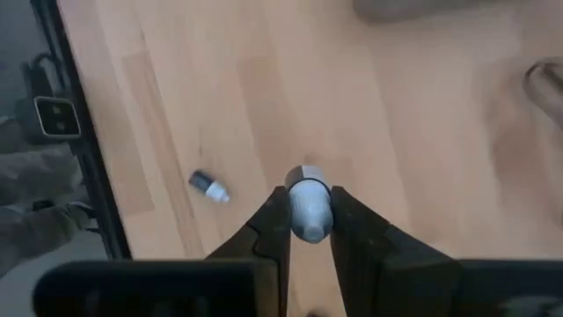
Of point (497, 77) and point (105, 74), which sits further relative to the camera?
point (105, 74)

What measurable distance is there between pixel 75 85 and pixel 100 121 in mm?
52

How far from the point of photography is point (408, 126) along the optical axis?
0.988ft

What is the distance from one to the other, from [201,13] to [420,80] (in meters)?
0.25

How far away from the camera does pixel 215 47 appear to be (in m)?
0.32

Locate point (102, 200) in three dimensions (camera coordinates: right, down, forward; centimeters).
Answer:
(-21.8, 5.1, 34.4)

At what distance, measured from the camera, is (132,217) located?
13.52 inches

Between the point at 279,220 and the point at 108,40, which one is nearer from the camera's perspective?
the point at 279,220

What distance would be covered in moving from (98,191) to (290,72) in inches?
10.62

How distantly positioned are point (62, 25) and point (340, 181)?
378mm

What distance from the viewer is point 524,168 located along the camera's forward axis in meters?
0.29

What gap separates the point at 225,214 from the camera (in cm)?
33.0

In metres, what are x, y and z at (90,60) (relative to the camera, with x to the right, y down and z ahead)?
(-0.228, -0.117, 0.337)

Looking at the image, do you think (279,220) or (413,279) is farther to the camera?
(279,220)

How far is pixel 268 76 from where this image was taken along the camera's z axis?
1.028ft

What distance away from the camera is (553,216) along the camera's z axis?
0.29 meters

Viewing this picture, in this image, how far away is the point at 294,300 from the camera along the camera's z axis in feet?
1.08

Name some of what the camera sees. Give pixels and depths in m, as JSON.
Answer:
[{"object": "small pale bottle", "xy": [307, 207], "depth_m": 0.099}]
